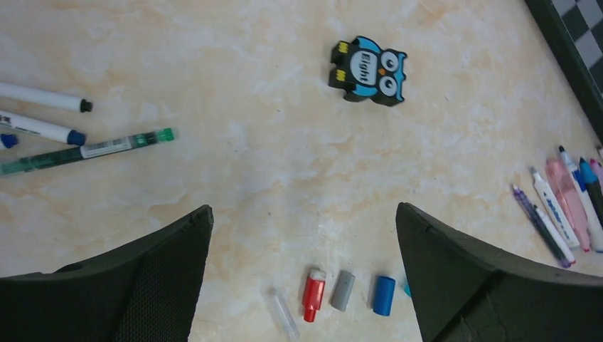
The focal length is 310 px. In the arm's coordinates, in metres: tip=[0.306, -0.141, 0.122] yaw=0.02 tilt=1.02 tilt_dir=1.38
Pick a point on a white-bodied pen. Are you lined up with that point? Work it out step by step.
White-bodied pen: pixel (61, 101)
Where the gripper would land if lowered vertically: (263, 209)
Offset right in the picture: about -0.141 m
Offset up in the picture: about 0.072 m
Picture right, in the arm's axes = (cos(yaw), sin(yaw)) = (cos(0.02), sin(0.02)) = (1.000, 0.020)
Picture up, in the arm's axes = (-sin(yaw), cos(yaw)) = (-0.020, 1.000)
Move = offset right * picture right + offset up * picture up = -0.141 * (1.000, 0.020) + 0.072 * (-0.020, 1.000) = (-0.142, 0.069) m
Target = tip + move = (0.306, -0.141) + (-0.142, 0.069) = (0.164, -0.072) m
Length of the move = sqrt((-0.142)^2 + 0.069^2) = 0.158 m
Lined up (within 0.02 m)? 0.158 >= 0.02, so no
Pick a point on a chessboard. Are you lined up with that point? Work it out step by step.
Chessboard: pixel (568, 19)
Where the gripper would land if lowered vertically: (263, 209)
Offset right in the picture: about 0.351 m
Offset up in the picture: about 0.220 m
Picture right, in the arm's axes = (cos(yaw), sin(yaw)) = (cos(0.02), sin(0.02)) = (1.000, 0.020)
Picture up, in the arm's axes = (-sin(yaw), cos(yaw)) = (-0.020, 1.000)
Move = offset right * picture right + offset up * picture up = 0.351 * (1.000, 0.020) + 0.220 * (-0.020, 1.000) = (0.347, 0.227) m
Target = tip + move = (0.306, -0.141) + (0.347, 0.227) = (0.653, 0.086) m
Length of the move = sqrt(0.347^2 + 0.227^2) = 0.415 m
Lined up (within 0.02 m)? 0.415 >= 0.02, so no
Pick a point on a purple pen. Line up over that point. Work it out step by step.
Purple pen: pixel (522, 199)
Where the gripper would land if lowered vertically: (263, 209)
Offset right in the picture: about 0.284 m
Offset up in the picture: about 0.010 m
Picture right, in the arm's axes = (cos(yaw), sin(yaw)) = (cos(0.02), sin(0.02)) = (1.000, 0.020)
Picture up, in the arm's axes = (-sin(yaw), cos(yaw)) = (-0.020, 1.000)
Move = offset right * picture right + offset up * picture up = 0.284 * (1.000, 0.020) + 0.010 * (-0.020, 1.000) = (0.284, 0.016) m
Target = tip + move = (0.306, -0.141) + (0.284, 0.016) = (0.590, -0.125) m
Length of the move = sqrt(0.284^2 + 0.016^2) = 0.284 m
Lined up already (within 0.02 m)? 0.284 >= 0.02, so no
